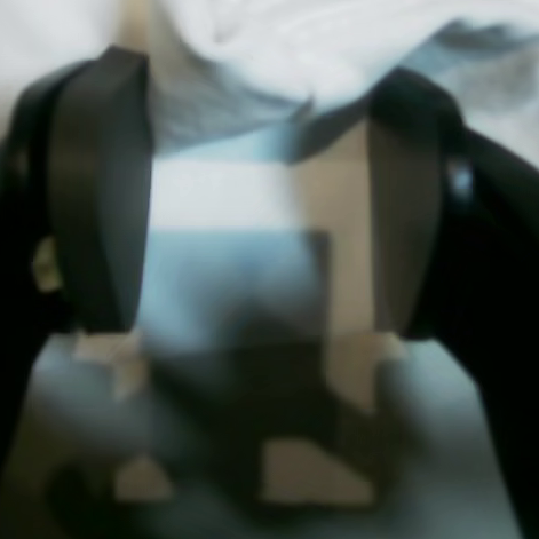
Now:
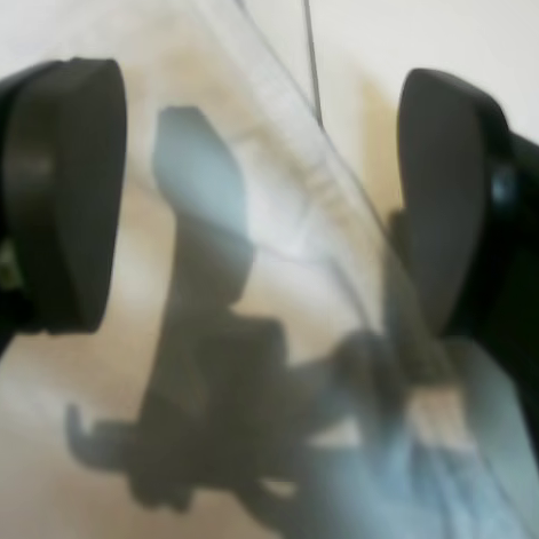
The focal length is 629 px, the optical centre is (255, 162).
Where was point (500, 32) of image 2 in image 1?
out of view
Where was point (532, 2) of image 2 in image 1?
out of view
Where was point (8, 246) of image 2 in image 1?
on the gripper
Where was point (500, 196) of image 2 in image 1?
on the gripper
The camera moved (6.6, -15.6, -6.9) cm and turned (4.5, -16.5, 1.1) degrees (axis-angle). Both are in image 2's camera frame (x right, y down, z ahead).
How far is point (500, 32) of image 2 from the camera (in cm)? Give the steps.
Match in image 1: out of view, so can't triangulate
Depth by eye ~ 14.9 cm
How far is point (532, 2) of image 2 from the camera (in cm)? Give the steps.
Match in image 1: out of view, so can't triangulate
Depth by eye ~ 14.7 cm
